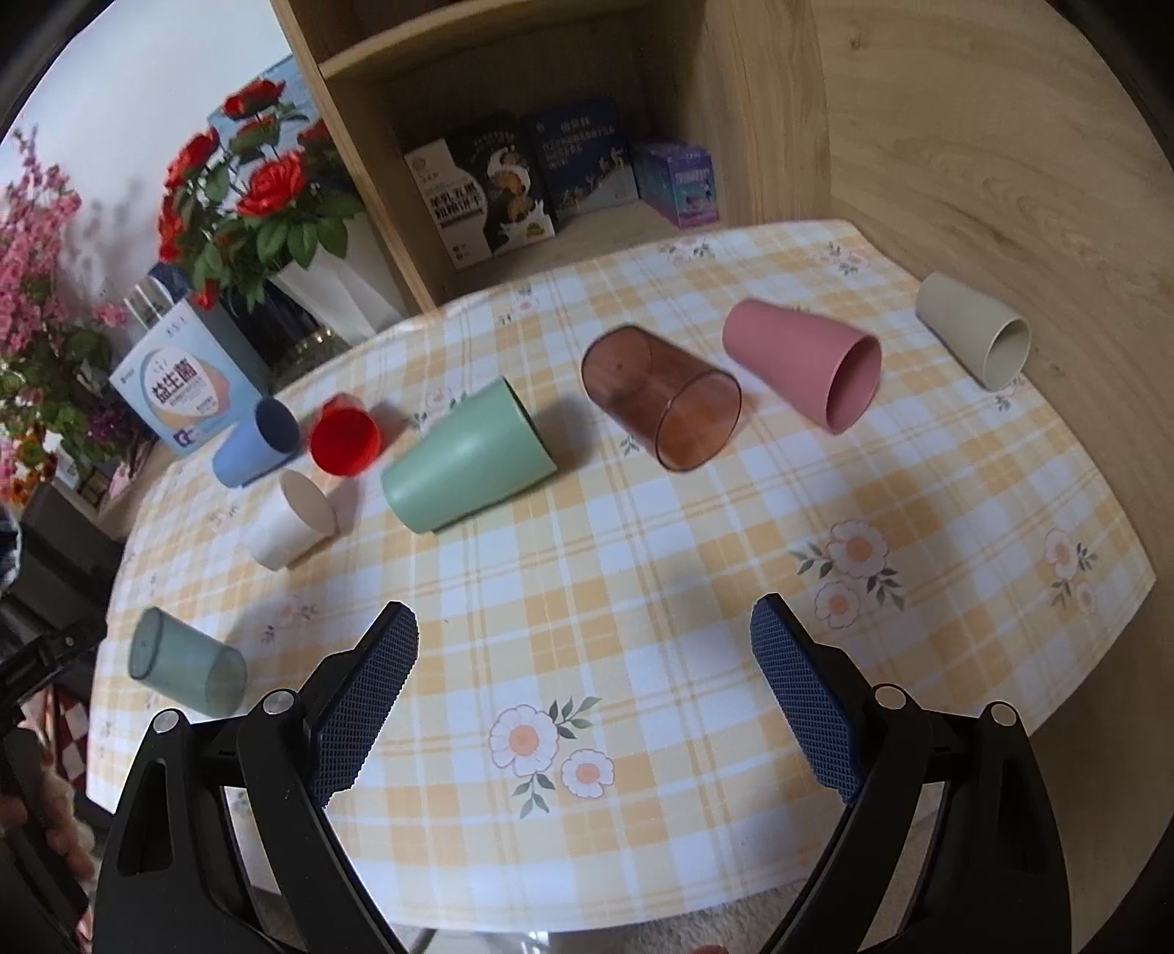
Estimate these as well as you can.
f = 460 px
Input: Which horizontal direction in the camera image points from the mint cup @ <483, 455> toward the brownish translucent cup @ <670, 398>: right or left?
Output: right
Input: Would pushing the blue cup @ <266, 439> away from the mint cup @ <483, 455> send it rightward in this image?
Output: no
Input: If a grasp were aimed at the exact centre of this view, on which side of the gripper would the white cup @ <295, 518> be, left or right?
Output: left
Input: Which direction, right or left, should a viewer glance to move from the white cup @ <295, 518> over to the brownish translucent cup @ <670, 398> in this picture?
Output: right
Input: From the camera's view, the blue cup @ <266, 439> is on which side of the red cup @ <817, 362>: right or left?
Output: left
